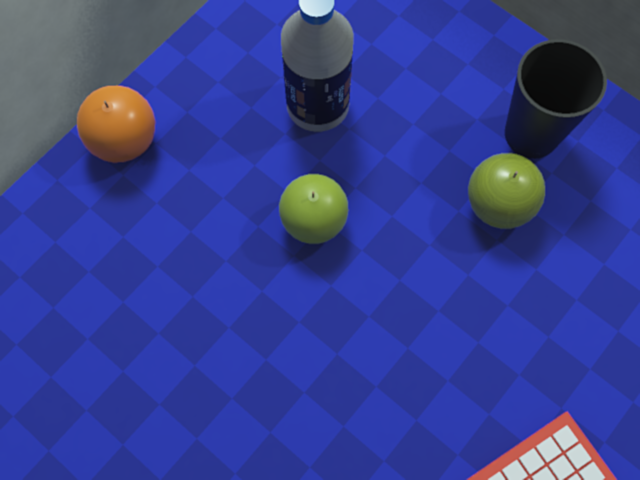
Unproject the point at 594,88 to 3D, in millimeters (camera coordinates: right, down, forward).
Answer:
(259, -143, 752)

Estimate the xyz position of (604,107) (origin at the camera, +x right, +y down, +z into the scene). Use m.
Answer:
(0.304, -0.142, 0.852)

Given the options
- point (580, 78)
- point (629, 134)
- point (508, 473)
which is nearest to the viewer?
point (508, 473)

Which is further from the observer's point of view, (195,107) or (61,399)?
(195,107)

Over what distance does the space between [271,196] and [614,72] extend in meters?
0.710

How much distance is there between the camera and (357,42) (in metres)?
0.880

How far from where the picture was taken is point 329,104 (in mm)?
793

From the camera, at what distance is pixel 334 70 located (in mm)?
737

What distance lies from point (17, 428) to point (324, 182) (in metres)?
0.368

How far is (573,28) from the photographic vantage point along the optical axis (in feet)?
4.081

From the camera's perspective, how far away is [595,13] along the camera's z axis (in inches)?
46.71

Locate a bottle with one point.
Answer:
[317, 65]

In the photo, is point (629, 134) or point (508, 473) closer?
point (508, 473)

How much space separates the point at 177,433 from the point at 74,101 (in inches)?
29.63

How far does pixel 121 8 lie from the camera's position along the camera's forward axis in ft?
4.108

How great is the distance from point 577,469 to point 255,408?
0.297 meters

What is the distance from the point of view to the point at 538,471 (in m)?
0.714

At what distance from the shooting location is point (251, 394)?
75.1 centimetres
